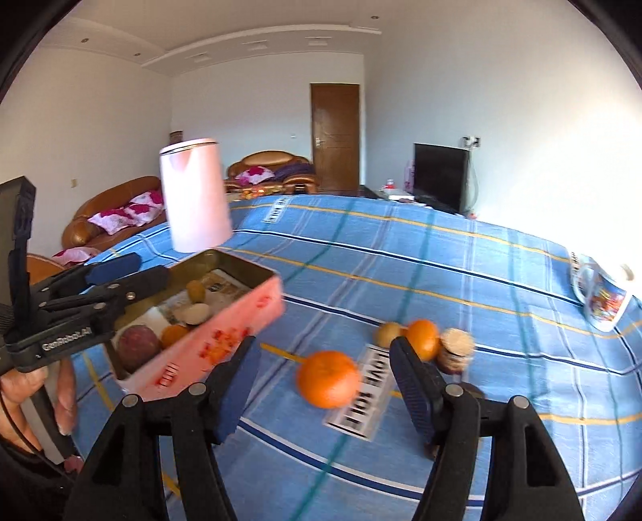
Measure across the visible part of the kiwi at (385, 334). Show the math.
True span ~ 3.0 cm
Endpoints: (375, 345), (398, 323)
Span in the image = sqrt((398 - 375)**2 + (345 - 323)**2) = 32 px
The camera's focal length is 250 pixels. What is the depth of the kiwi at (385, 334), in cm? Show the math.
Distance from the camera = focal length * true span / span in the image = 250 * 3.0 / 32 = 23.4 cm
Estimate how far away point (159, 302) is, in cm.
28.5
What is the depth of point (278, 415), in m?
0.17
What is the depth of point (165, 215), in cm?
222.1
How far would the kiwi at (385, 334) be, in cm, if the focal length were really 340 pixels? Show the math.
Distance from the camera = focal length * true span / span in the image = 340 * 3.0 / 32 = 31.9 cm
